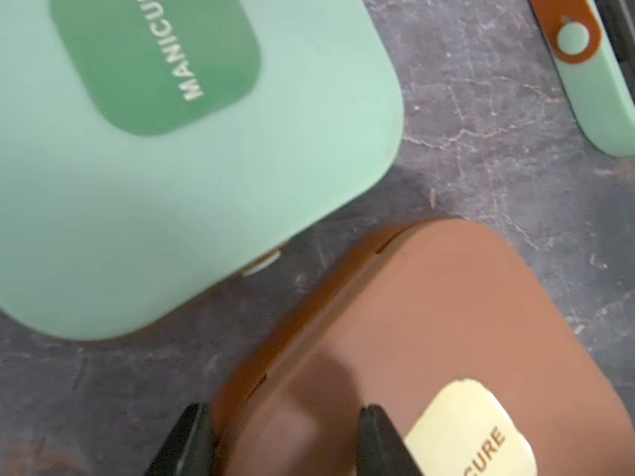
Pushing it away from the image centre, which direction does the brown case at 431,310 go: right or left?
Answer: right
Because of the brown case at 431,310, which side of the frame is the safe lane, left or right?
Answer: left
